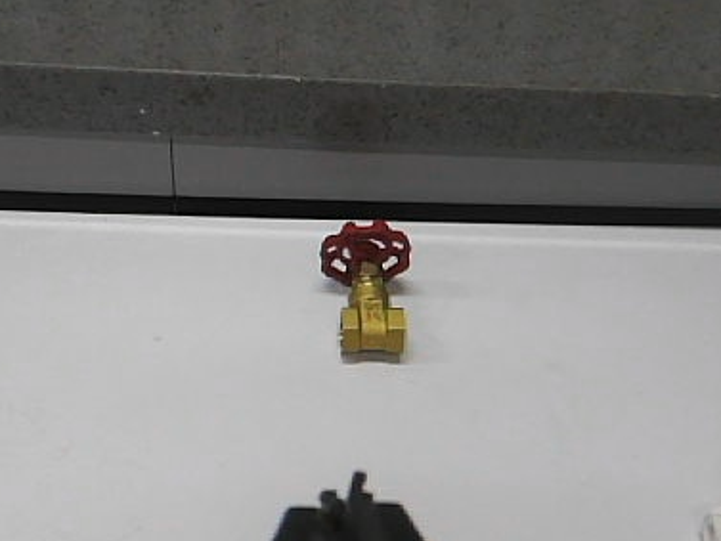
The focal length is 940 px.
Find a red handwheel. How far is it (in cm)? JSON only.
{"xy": [377, 241], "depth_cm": 52.5}
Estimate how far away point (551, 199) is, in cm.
61.0
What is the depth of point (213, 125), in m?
0.559
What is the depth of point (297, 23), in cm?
55.7
